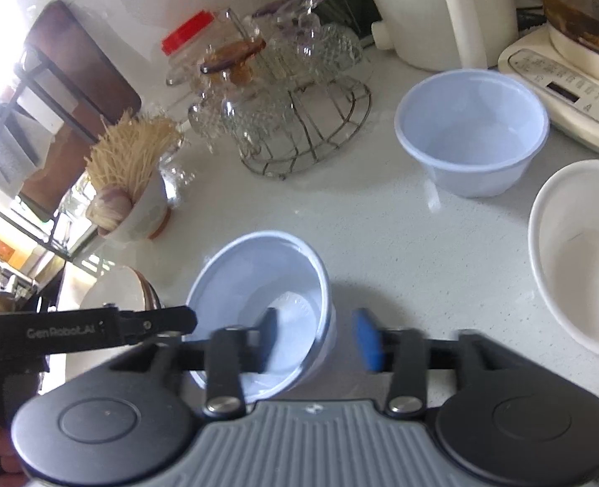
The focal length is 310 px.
closer one? the pale blue plastic bowl seen at (261, 267) / point (468, 297)
Use a full sentence.

Of the pale blue plastic bowl seen at (261, 267) and point (468, 297), the lower depth value goes to point (468, 297).

Quick sanity check: point (540, 140) more than 7 cm out from the camera?

Yes

Report the depth value at point (544, 317). Answer in centimeters. Tell me briefly.

The distance between the lens and point (544, 317) is 14.1 cm.

In this picture, how far from the camera is point (276, 166) (centimeters)? Use a full sentence.

Judging by eye, point (276, 166) is 32.6 cm from the camera.

Give me the range from the camera to point (478, 84). Answer in centimeters. Tell me briefly.

The depth of point (478, 84) is 20.1 cm.

